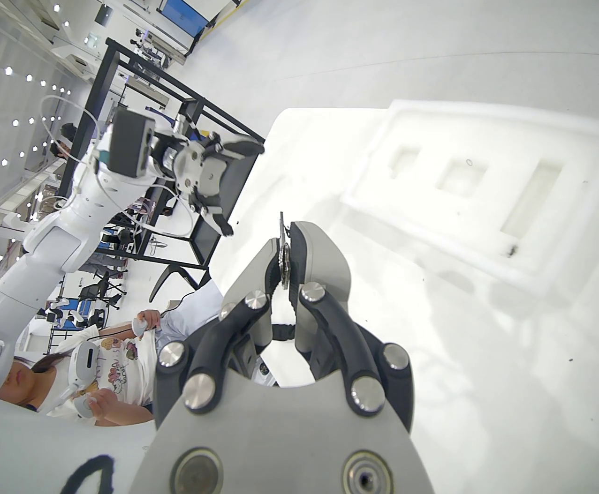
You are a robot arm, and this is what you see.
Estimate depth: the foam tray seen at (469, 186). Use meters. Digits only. 0.291
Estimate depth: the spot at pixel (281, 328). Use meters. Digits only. 0.480
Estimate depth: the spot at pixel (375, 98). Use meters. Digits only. 1.152
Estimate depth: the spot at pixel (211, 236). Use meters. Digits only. 1.229
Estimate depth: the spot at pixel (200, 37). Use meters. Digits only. 3.968
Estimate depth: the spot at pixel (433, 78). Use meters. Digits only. 0.965
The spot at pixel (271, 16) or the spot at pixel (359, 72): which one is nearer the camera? spot at pixel (359, 72)
